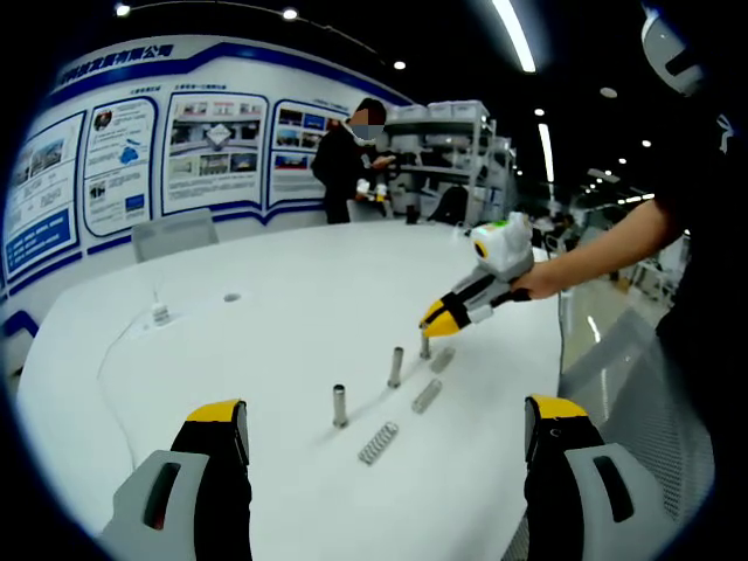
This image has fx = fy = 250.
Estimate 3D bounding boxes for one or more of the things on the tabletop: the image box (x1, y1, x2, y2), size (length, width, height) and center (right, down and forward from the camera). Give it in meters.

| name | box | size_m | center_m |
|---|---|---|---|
| metal cylindrical pin | [333, 385, 348, 428] | [0.013, 0.009, 0.057] | [-0.035, 0.130, 0.225] |

